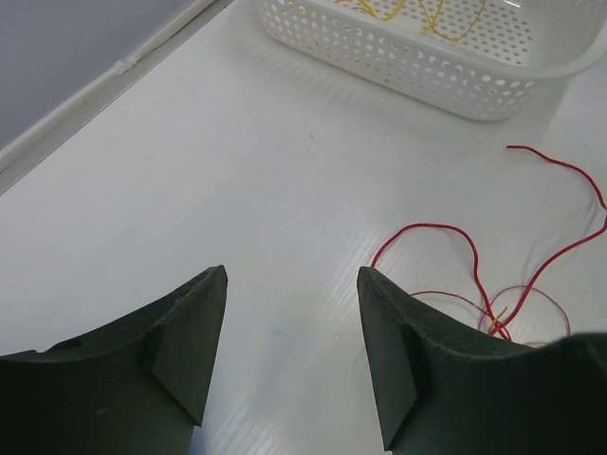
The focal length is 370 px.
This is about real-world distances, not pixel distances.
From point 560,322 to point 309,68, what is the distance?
33.3 cm

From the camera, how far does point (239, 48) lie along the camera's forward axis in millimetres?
409

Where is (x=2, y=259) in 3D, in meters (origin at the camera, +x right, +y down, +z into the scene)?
(-0.260, 0.023, 0.314)

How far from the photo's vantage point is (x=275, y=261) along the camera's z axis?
0.31 metres

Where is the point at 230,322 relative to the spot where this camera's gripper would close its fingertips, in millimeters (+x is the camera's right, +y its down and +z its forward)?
(-53, 55, 143)

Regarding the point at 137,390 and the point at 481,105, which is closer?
the point at 137,390

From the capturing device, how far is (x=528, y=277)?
30.5 cm

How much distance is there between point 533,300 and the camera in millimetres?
297

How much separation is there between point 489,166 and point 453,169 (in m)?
0.04

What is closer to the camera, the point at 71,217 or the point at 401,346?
the point at 401,346

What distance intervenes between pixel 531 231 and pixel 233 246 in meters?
0.26

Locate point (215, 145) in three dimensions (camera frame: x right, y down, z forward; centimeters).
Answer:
(-8.8, -8.4, 35.9)

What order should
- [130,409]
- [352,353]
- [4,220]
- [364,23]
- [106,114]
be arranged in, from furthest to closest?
1. [106,114]
2. [4,220]
3. [364,23]
4. [352,353]
5. [130,409]

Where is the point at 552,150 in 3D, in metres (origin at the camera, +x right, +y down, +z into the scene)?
(0.237, -0.080, 0.354)

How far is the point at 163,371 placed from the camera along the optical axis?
0.281 feet

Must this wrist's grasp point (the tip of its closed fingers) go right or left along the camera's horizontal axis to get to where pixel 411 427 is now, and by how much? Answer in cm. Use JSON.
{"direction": "right", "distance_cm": 2.9}

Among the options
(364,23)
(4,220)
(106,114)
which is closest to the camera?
(364,23)

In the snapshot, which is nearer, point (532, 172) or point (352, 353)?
point (352, 353)

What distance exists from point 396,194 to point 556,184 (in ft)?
0.49

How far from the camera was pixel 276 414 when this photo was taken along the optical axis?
266 mm

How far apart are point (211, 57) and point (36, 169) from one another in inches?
8.22

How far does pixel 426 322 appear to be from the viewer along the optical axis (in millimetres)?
87

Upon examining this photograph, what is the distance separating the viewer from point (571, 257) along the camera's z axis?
31.1 cm

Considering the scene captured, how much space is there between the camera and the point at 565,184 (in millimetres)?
339

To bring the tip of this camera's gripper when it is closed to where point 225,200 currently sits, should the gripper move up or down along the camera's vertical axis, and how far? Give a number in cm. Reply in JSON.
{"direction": "up", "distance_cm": 4.5}

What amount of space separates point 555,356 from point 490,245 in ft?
1.01

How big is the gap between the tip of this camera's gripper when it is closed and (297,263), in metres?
0.16
